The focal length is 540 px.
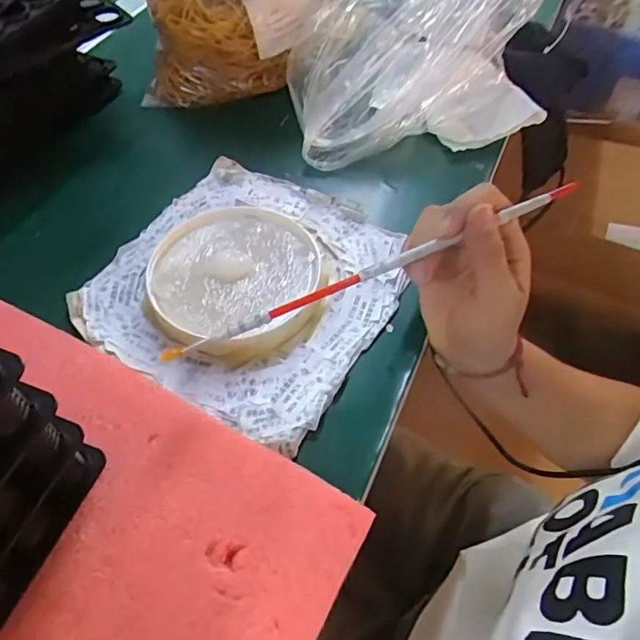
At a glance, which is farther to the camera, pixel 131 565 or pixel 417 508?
pixel 417 508

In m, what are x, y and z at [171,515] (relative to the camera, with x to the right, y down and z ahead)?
(-0.079, 0.104, 0.285)

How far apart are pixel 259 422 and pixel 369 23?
367 millimetres

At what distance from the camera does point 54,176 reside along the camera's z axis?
47.1 centimetres

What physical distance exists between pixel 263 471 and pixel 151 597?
0.264 ft

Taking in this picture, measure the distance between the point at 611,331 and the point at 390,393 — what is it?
0.746 metres

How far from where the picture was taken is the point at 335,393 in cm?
33.4

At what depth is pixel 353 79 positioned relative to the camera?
1.510ft

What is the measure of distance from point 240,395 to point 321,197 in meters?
0.180

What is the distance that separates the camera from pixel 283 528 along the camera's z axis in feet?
0.924

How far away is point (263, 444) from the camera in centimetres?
31.1

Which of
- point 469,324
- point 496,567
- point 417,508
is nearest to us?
point 469,324

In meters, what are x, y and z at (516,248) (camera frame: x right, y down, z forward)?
(0.115, -0.042, 0.313)

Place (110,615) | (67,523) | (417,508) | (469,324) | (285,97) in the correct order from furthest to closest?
(417,508), (285,97), (469,324), (67,523), (110,615)

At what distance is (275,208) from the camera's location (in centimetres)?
43.0

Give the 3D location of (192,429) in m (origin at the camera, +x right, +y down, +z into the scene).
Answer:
(-0.074, 0.064, 0.312)

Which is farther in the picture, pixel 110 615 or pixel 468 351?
pixel 468 351

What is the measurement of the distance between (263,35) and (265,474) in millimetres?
369

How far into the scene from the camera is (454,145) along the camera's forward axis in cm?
46.5

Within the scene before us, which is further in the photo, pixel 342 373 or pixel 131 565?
pixel 342 373

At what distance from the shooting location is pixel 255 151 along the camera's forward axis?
0.506 m

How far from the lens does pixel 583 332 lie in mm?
955

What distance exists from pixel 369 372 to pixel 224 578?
0.485 feet
